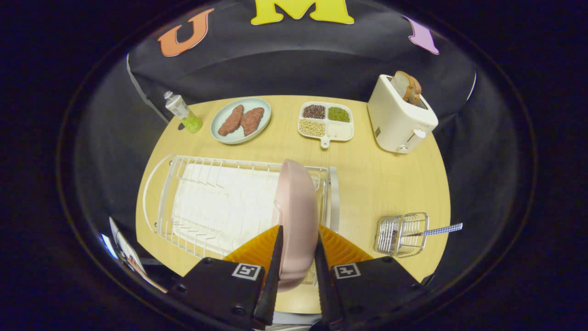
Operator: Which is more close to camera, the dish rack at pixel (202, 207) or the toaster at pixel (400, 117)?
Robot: That's the toaster.
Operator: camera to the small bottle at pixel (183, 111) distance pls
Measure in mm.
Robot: 317 mm from the camera.
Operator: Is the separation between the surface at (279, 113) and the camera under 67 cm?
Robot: Yes
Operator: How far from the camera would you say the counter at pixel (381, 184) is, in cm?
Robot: Looks like 34.9 cm.
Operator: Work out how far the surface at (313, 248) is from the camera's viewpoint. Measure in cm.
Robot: Its depth is about 9.8 cm.
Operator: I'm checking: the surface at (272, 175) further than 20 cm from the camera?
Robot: Yes
